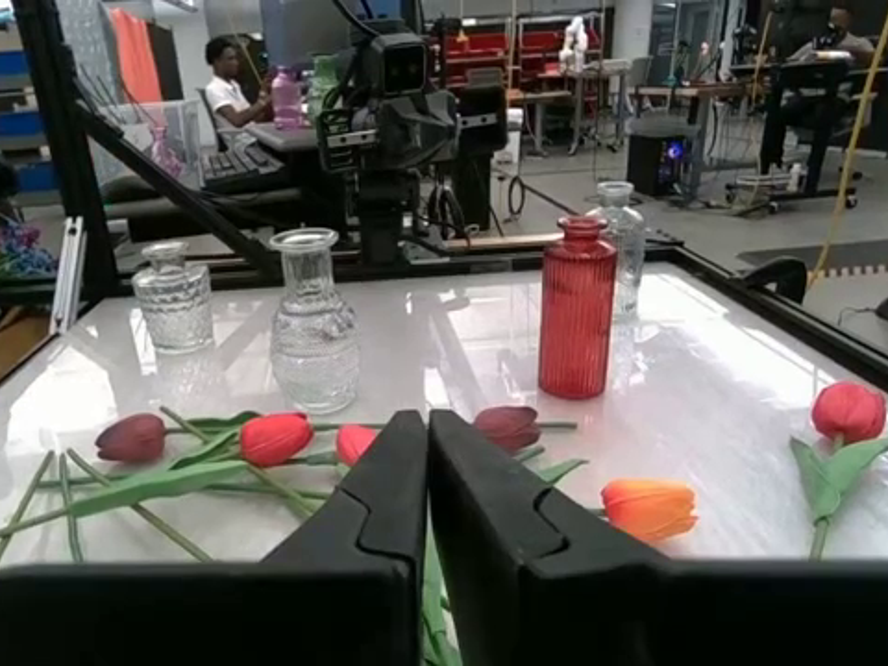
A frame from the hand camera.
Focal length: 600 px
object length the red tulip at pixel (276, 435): 4.6 centimetres
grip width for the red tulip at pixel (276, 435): 3.1 centimetres
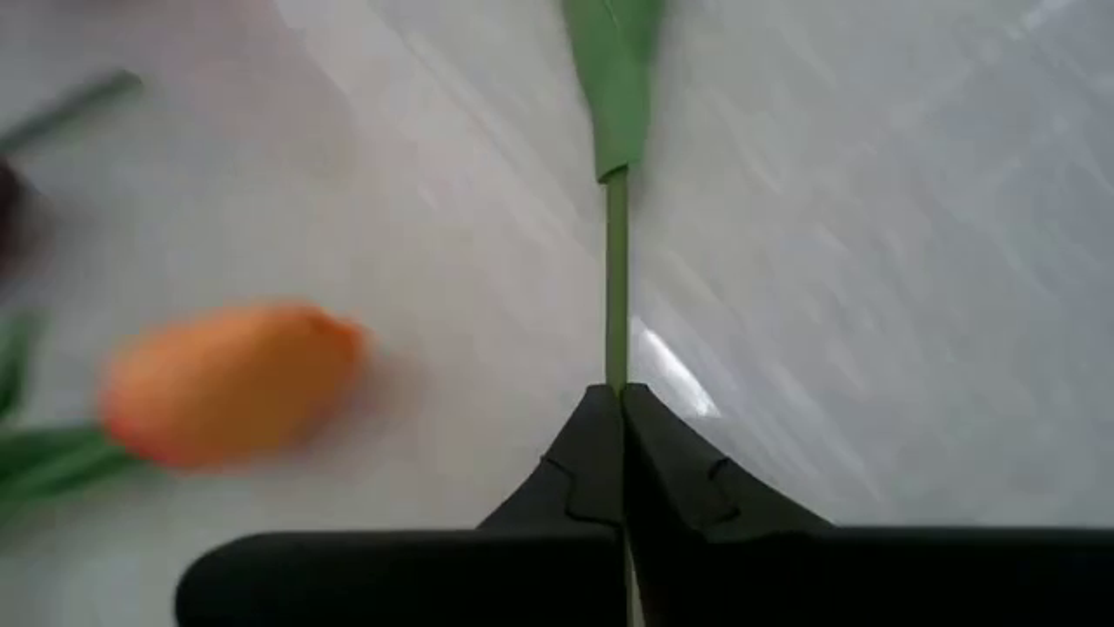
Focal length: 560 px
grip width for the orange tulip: 3.0 centimetres
